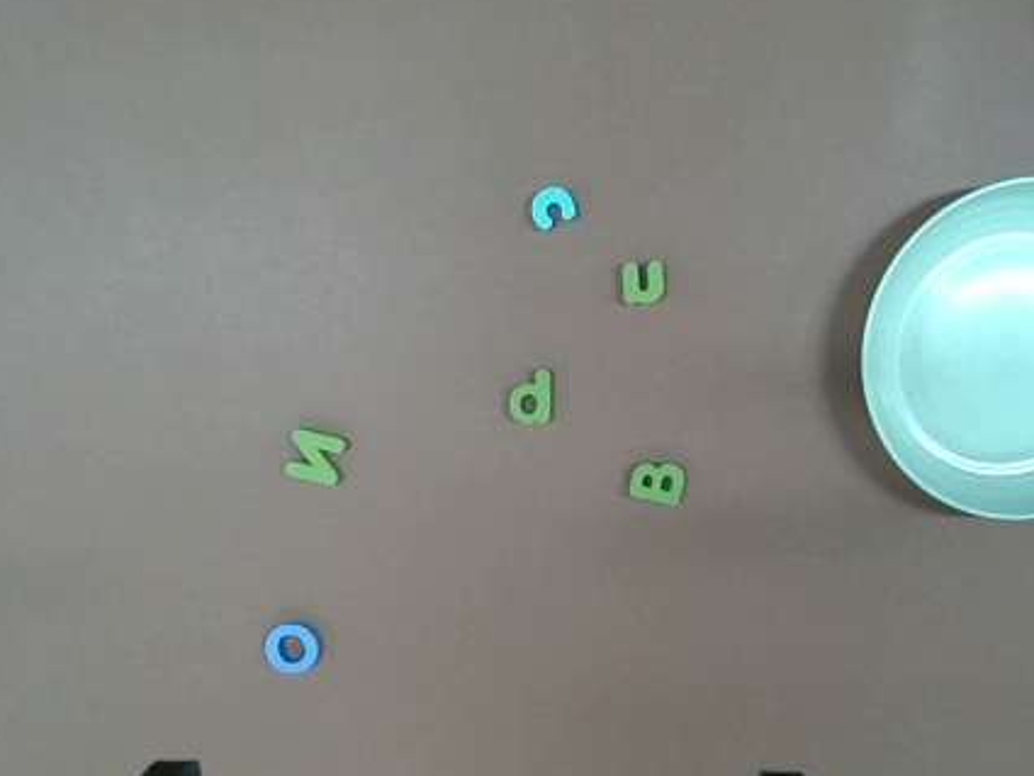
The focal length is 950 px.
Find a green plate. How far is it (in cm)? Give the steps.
Pixel: (1032, 317)
Edge pixels: (1030, 178), (1030, 516)
Apparent span = 516 − 178 = 338 px
Physical span ≈ 19.7 cm
Depth = focal length × physical span / apparent span = 950 × 19.7 / 338 = 55.4 cm
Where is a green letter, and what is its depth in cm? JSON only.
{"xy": [315, 443], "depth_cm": 56.8}
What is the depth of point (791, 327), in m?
0.564
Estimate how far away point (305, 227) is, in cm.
55.1
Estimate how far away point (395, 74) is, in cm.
53.8
